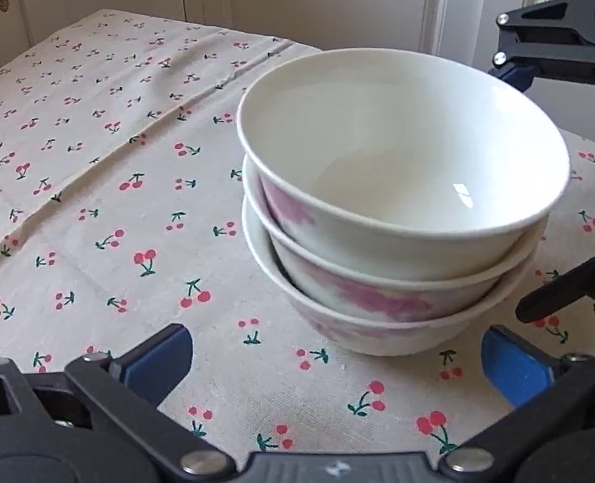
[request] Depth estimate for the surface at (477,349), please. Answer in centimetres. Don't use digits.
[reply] Eighteen centimetres.
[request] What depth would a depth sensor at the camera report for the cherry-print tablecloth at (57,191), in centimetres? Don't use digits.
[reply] Twenty-five centimetres.
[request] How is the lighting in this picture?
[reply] The lighting is soft and fairly even, with a small bright reflection inside the top bowl.
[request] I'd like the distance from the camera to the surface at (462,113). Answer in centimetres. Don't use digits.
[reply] Seventeen centimetres.
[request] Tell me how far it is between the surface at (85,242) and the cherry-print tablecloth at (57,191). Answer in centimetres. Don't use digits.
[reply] Five centimetres.
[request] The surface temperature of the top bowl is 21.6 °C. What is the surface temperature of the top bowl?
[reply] The surface temperature of the top bowl is 21.6 °C.
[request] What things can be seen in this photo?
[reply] A stack of bowls, a patterned tablecloth, and parts of black grippers with blue pads are in view.
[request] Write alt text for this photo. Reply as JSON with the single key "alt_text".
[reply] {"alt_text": "Three white bowls with pink floral decoration stacked on a cherry-print tablecloth, with a black gripper in the foreground."}
